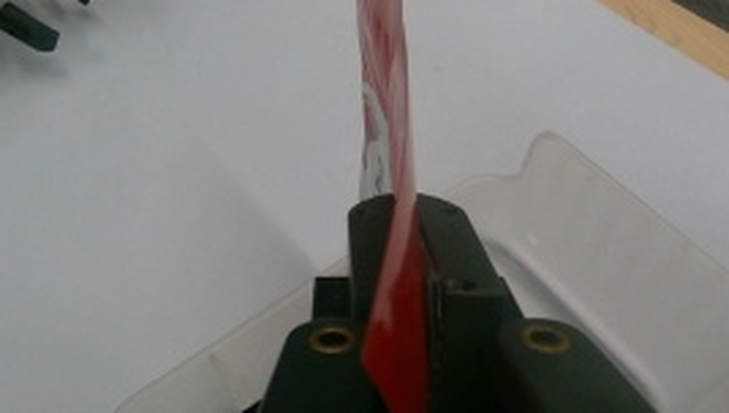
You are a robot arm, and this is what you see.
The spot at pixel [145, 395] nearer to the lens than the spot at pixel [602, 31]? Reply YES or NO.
YES.
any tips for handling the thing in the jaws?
grip gently so it doesn't tear
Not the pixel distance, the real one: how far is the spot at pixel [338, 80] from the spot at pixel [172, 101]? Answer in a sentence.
The 3D distance between the spot at pixel [338, 80] and the spot at pixel [172, 101] comes to 120 mm.
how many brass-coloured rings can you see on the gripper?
two
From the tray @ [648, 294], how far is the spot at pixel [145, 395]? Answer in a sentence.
The vector from the tray @ [648, 294] to the spot at pixel [145, 395] has a length of 257 mm.
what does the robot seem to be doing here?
moving a packet over a bin
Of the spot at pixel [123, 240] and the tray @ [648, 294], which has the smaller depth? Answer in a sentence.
Comparing how far the spot at pixel [123, 240] and the tray @ [648, 294] are from the camera, the nearer is the tray @ [648, 294].
